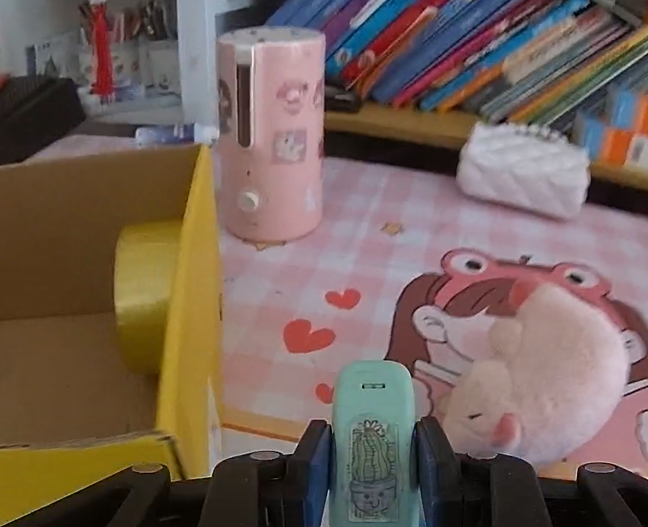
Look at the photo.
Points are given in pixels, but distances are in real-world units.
* **est. distance the point at x=636, y=350 to the point at x=597, y=172:** 26 cm.
* **camera range to the point at x=562, y=2:** 50 cm.
* **the point at x=597, y=172 vs the point at x=87, y=220 depth delta:** 20 cm.
* **depth at the point at x=11, y=344:** 33 cm.
* **distance camera to the point at x=636, y=350:** 33 cm.
* **the point at x=510, y=401 distance to camera:** 23 cm.
* **the point at x=523, y=486 depth (from camera):** 8 cm.
* **measured distance the point at x=510, y=401 to the point at x=87, y=220:** 26 cm.
